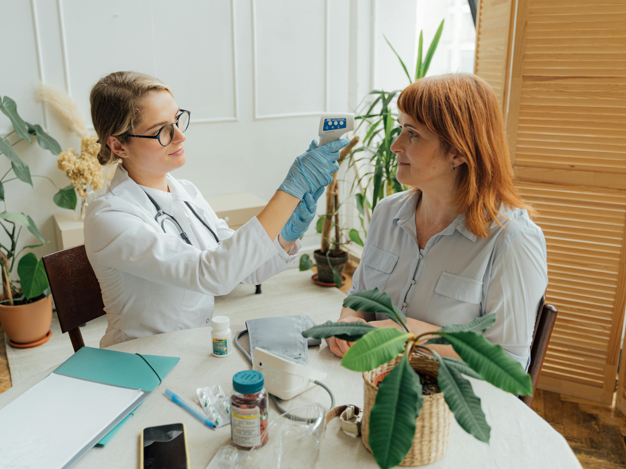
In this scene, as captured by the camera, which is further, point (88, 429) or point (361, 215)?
point (361, 215)

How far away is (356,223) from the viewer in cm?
409

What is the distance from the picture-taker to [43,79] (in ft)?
9.72

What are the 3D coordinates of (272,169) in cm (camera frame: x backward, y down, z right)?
(-380, -48, -30)

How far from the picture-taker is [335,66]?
382cm

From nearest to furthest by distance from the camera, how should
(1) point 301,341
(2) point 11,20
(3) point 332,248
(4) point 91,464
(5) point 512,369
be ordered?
(5) point 512,369 < (4) point 91,464 < (1) point 301,341 < (2) point 11,20 < (3) point 332,248

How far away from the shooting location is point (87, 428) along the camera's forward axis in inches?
38.3

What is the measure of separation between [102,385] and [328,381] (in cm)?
50

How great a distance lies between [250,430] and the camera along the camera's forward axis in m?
0.91

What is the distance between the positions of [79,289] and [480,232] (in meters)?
1.15

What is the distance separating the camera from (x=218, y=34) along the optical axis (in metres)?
3.38

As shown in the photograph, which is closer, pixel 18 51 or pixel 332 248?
pixel 18 51

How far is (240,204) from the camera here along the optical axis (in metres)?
3.38

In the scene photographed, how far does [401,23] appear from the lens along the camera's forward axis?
3785 millimetres

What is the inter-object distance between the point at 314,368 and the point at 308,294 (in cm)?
230

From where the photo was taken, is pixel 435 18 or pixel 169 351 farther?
pixel 435 18

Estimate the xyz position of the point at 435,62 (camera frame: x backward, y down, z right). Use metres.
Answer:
(-3.61, -1.21, 0.86)

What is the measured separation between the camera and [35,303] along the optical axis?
2.75 metres

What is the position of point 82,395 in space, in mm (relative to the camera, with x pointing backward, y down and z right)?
(-1076, 341, -487)

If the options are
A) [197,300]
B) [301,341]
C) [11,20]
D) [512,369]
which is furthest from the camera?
[11,20]

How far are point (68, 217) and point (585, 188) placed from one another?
2.79 meters

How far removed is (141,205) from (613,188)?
1.82m

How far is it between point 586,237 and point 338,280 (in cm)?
160
